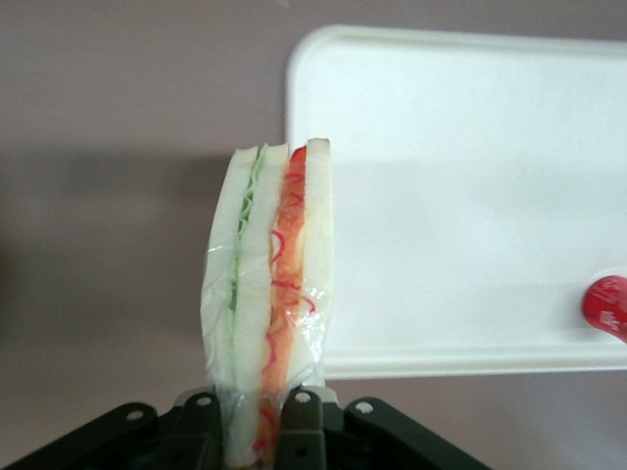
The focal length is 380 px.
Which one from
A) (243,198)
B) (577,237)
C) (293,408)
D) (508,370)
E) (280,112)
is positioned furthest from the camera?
(508,370)

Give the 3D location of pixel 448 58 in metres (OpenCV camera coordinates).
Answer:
(0.095, -0.130, 0.270)

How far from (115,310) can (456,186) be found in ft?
0.948

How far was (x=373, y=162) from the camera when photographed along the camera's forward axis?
286mm

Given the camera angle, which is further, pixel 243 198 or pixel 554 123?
pixel 554 123

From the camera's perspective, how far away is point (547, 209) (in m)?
0.309

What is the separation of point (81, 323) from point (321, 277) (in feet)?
0.850

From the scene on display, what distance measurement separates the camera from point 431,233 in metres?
0.307

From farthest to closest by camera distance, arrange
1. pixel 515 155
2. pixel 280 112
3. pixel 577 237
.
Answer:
pixel 577 237 > pixel 515 155 > pixel 280 112

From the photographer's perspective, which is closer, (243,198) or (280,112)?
(243,198)

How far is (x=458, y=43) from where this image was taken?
268 mm

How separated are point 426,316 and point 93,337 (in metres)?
0.278

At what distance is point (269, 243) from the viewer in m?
0.145

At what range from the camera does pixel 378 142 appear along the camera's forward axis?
283 mm

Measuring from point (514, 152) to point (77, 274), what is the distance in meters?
0.352

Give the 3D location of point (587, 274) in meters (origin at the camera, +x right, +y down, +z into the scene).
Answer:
(0.237, 0.030, 0.330)

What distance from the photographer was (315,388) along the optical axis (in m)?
0.126

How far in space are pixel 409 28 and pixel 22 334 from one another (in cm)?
37.7

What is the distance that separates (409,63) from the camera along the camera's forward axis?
0.884 feet

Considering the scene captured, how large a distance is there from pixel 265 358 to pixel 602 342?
1.207 ft

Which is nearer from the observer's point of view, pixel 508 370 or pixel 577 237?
pixel 577 237

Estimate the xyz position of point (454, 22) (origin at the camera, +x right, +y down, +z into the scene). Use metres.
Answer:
(0.097, -0.154, 0.266)

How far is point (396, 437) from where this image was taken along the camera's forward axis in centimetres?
9.7
